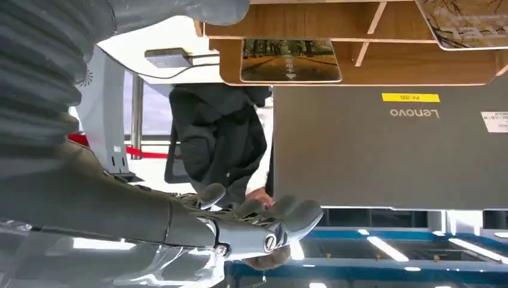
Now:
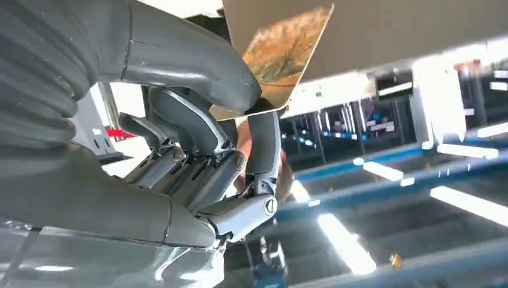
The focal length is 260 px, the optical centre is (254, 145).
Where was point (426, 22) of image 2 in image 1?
[470, 169]
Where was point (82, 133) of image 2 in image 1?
[103, 150]
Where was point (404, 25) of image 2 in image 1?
[447, 167]
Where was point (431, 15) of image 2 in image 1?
[476, 163]
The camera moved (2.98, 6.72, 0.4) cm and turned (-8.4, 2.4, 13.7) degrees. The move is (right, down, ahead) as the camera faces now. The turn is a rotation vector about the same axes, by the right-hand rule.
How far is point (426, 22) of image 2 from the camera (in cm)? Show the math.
Same point in image 1: (470, 169)
Lens distortion: small
With the camera's turn undone = (470, 169) rotated by (8.4, -2.4, -13.7) degrees = (450, 82)
Shift in y = 82 − 22 = 60 px
Pixels from centre = 82 − 145 = -63 px
Depth = (focal length × move down − pixels from centre × move ahead) / shift = (260 × 6.72 − (-63) × 0.4) / 60 = (1747.2 − (-25.2)) / 60 = 1772.4 / 60 = 29.5 cm
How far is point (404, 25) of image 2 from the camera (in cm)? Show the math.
Same point in image 1: (447, 167)
Lens distortion: small
With the camera's turn undone = (447, 167) rotated by (8.4, -2.4, -13.7) degrees = (428, 85)
Shift in y = 85 − 25 = 60 px
Pixels from centre = 85 − 145 = -60 px
Depth = (focal length × move down − pixels from centre × move ahead) / shift = (260 × 6.72 − (-60) × 0.4) / 60 = (1747.2 − (-24)) / 60 = 1771.2 / 60 = 29.5 cm
